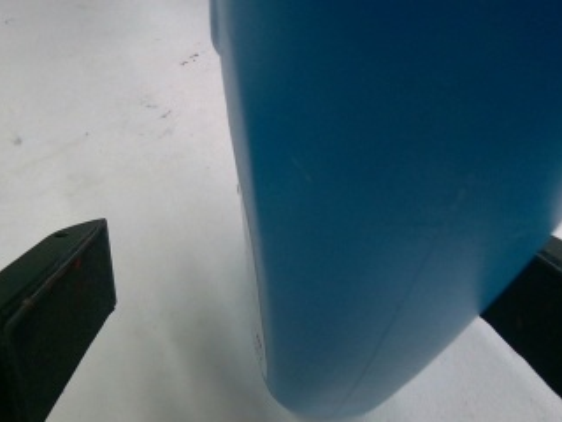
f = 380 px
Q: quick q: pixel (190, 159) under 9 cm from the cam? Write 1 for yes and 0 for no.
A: 0
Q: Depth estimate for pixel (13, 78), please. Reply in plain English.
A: The camera is separated from pixel (13, 78) by 24.9 cm.
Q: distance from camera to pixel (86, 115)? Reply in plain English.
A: The camera sees pixel (86, 115) at a depth of 22.8 cm.
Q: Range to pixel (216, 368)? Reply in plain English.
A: The estimated depth of pixel (216, 368) from the camera is 14.7 cm.
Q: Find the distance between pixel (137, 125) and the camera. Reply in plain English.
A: Seen from the camera, pixel (137, 125) lies at a depth of 22.3 cm.
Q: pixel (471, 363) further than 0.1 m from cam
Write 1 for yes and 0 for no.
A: 1
